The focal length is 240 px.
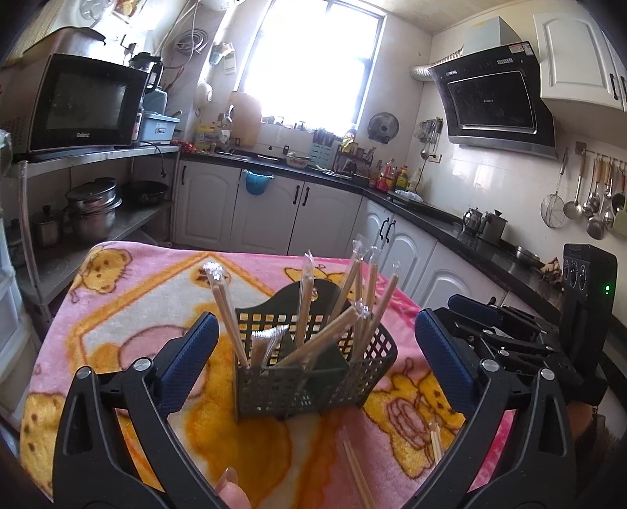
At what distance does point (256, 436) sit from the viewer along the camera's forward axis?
209 millimetres

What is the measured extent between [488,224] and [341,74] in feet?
5.993

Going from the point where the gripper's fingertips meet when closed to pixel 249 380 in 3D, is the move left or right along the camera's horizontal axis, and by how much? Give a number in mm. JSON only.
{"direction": "left", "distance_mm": 59}

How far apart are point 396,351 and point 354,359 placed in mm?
55

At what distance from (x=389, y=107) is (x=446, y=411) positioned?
2308mm

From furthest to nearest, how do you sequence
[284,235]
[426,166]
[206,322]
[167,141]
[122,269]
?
[426,166]
[284,235]
[167,141]
[122,269]
[206,322]

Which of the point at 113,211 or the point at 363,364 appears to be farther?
the point at 113,211

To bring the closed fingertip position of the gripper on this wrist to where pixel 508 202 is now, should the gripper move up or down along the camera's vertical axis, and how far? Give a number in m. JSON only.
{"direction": "up", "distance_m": 0.299}

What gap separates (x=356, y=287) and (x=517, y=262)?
0.899 m

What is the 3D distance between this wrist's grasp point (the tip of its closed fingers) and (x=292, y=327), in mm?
159

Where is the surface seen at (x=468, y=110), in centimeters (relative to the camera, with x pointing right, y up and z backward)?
(99.2, 89.1, -111.3)

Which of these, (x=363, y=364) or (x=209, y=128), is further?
(x=209, y=128)

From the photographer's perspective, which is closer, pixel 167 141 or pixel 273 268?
pixel 273 268

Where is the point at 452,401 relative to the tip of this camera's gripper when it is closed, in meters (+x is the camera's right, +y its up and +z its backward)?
(0.053, -0.022, 0.064)

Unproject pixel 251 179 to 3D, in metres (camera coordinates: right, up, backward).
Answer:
(-0.365, 0.419, -1.369)

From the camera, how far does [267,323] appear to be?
0.260 meters

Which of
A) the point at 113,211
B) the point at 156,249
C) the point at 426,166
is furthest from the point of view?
the point at 426,166

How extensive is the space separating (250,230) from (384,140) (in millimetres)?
1429

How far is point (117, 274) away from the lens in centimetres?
37.9

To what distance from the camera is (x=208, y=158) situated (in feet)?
4.406

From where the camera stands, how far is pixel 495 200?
109.4 centimetres

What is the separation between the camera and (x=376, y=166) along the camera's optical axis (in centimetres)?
199.1

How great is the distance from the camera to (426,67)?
1.546 m

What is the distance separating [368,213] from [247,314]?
135.4 centimetres

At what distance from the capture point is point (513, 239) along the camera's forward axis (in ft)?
3.144

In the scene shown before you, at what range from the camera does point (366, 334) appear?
0.276 meters

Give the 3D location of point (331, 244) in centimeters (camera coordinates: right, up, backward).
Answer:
(13.0, 4.0, -171.8)
